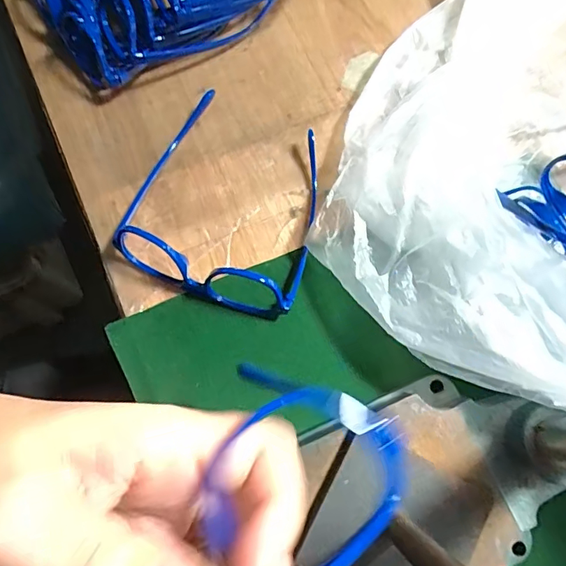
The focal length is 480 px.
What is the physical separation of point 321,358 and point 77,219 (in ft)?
1.549

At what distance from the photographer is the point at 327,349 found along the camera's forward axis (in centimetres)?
31.9

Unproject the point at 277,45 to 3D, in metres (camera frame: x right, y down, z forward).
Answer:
(-0.005, -0.186, 0.374)

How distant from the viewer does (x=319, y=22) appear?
38.0 centimetres

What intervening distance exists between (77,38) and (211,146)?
125mm

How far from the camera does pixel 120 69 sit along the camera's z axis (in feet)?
1.145

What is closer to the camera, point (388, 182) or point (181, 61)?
point (388, 182)

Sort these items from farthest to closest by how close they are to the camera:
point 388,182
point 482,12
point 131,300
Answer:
1. point 482,12
2. point 131,300
3. point 388,182

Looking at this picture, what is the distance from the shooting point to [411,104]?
317 millimetres

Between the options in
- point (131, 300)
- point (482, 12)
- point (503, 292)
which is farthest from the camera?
point (482, 12)

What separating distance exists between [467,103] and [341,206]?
0.122 meters

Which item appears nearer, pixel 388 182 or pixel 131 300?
pixel 388 182

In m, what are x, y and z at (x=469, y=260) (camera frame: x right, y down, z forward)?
(0.104, -0.013, 0.268)

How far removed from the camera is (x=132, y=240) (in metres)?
0.328

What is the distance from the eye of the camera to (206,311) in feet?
1.077

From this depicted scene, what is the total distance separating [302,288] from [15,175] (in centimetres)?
43.5

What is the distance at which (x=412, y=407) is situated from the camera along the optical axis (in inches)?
10.96

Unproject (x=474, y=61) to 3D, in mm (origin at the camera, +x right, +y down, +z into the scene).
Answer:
(141, -163, 352)

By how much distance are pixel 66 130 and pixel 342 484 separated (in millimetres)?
304

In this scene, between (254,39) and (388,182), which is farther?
(254,39)

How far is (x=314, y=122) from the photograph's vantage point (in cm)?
36.1

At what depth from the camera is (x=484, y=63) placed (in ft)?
1.177

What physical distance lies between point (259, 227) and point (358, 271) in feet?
0.290
